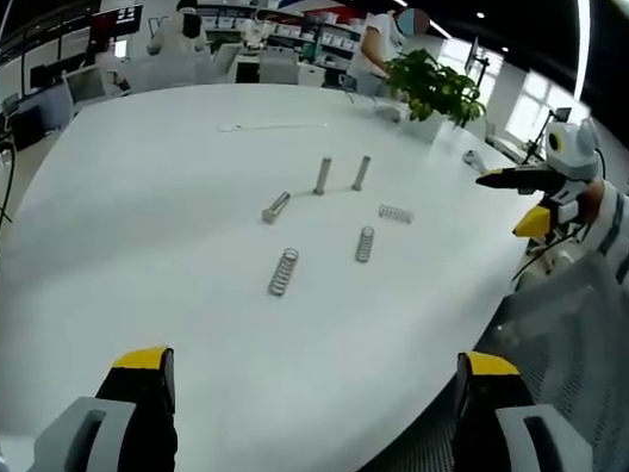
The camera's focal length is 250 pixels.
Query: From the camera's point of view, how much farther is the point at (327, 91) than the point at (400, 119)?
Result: 22.5 centimeters
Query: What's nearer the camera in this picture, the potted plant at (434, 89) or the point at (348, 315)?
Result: the point at (348, 315)
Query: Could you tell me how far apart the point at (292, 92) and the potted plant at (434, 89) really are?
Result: 58.1 centimeters
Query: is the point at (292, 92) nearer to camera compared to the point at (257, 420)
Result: no
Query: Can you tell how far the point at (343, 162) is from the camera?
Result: 47.8 centimeters
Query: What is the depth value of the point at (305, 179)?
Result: 39.5 centimeters
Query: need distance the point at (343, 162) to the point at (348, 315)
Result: 33.4 centimeters
